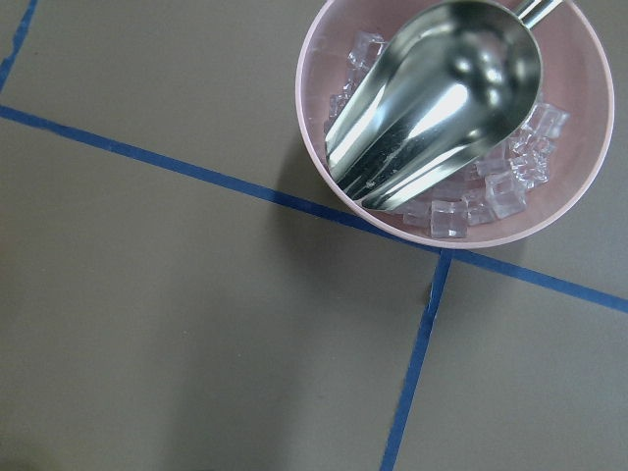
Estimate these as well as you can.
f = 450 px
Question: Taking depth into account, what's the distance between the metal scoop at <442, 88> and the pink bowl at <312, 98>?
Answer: 3.5 inches

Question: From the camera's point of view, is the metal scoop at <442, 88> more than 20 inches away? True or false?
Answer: false

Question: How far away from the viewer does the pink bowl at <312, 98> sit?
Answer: 12.5 inches

